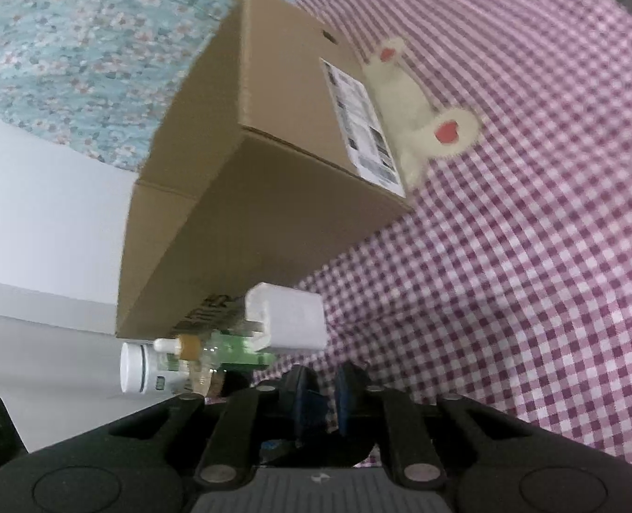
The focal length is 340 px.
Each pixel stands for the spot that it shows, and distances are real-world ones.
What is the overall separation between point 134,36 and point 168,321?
866mm

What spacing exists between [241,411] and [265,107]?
123mm

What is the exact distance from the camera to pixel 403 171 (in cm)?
21.0

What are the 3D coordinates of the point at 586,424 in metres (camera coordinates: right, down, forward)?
(0.113, 0.067, 0.099)

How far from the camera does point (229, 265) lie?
221 mm

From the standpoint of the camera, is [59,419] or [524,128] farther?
[59,419]

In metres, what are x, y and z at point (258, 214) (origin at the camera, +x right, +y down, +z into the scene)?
(-0.029, -0.022, 0.178)

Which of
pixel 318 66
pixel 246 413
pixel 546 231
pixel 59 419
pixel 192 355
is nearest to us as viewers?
pixel 246 413

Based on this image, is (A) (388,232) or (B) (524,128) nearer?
(B) (524,128)

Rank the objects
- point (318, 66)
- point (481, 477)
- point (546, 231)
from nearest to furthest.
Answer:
point (481, 477) → point (546, 231) → point (318, 66)

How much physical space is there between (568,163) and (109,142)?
1259 mm

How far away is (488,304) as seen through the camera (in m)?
0.15

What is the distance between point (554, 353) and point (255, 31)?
23.4 cm

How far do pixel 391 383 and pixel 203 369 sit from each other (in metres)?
0.17

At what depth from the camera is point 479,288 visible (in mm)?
156

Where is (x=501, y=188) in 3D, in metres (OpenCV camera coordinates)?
(0.093, -0.036, 0.157)

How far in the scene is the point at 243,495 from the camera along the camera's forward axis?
0.05m

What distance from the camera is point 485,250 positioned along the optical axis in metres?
0.16

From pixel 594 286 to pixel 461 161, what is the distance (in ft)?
0.33

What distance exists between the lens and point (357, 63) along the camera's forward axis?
0.880 ft

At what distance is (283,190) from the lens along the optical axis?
0.17 meters

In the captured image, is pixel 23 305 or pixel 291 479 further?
pixel 23 305

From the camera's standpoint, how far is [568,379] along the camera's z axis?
112 millimetres
